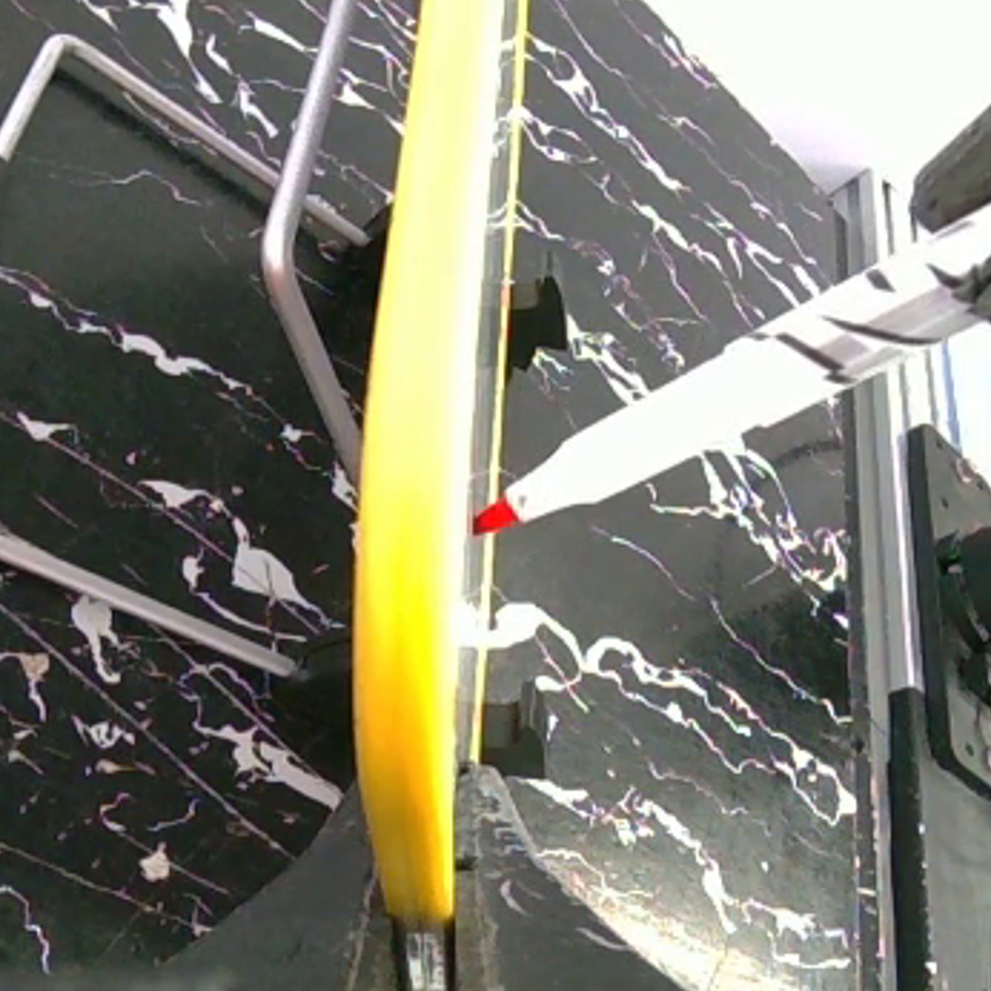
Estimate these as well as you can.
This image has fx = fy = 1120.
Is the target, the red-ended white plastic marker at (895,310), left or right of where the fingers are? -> right
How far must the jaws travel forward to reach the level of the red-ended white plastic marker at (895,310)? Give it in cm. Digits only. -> 1.8
